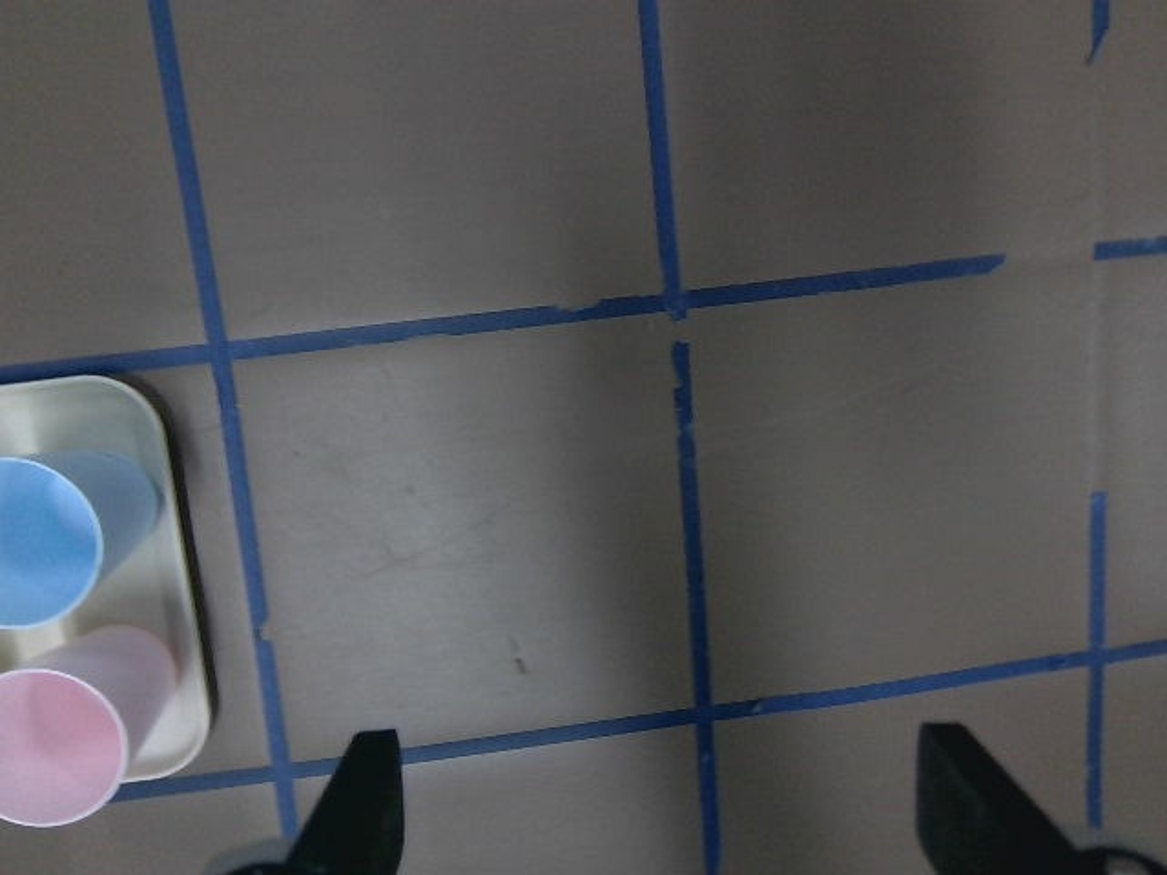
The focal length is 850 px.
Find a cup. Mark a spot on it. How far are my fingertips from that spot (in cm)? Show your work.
Where the fingertips would meet: pixel (654, 744), depth ≈ 16.0 cm
Cup: pixel (82, 706), depth ≈ 41.3 cm
Forward = object depth − fingertip depth = 41.3 − 16.0 = 25.3 cm
Right of the fingertips ≈ -26.0 cm
Down from the fingertips ≈ 7.3 cm
Distance = √(forward² + right² + down²) = √(25.3² + (-26.0)² + 7.3²) = 37.0 cm
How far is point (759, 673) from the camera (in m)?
0.495
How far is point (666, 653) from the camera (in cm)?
48.8
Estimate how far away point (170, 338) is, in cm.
43.7
